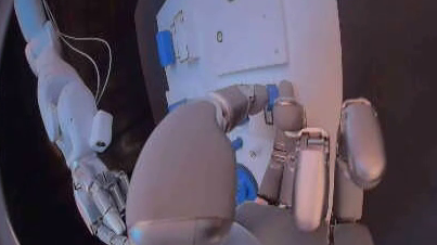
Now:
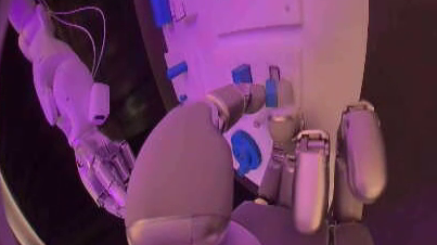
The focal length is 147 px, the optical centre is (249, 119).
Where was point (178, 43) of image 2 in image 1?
[180, 83]
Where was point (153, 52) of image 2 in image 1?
[153, 91]
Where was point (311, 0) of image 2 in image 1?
[295, 43]
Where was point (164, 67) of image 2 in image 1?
[164, 104]
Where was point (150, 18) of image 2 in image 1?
[152, 58]
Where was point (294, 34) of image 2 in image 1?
[282, 72]
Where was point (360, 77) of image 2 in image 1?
[339, 100]
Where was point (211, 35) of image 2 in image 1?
[212, 76]
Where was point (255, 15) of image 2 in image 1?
[250, 58]
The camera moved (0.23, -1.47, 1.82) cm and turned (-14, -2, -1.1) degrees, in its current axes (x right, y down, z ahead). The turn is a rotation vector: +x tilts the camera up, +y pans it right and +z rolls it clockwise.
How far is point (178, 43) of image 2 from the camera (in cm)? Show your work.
In image 1: (180, 83)
Lens distortion: too large to triangulate
Estimated depth ≈ 24.5 cm
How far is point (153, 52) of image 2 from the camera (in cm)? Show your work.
In image 1: (153, 91)
Lens distortion: too large to triangulate
Estimated depth ≈ 40.2 cm
